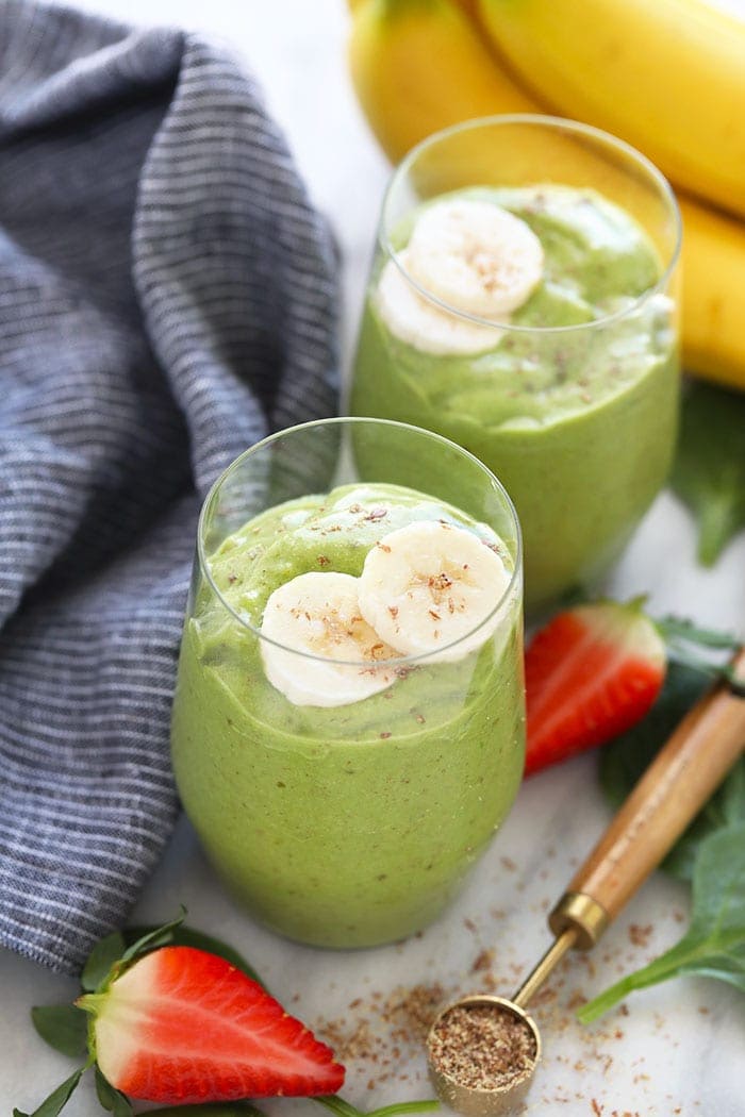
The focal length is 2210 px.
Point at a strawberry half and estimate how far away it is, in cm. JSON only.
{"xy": [201, 1033], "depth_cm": 46.2}
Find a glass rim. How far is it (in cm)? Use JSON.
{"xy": [356, 422], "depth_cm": 49.9}
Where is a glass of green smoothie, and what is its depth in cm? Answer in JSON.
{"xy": [351, 677], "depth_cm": 43.7}
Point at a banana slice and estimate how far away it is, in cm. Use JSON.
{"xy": [431, 589], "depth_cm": 44.7}
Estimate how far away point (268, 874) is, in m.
0.483
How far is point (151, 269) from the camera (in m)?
0.583
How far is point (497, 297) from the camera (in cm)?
52.9
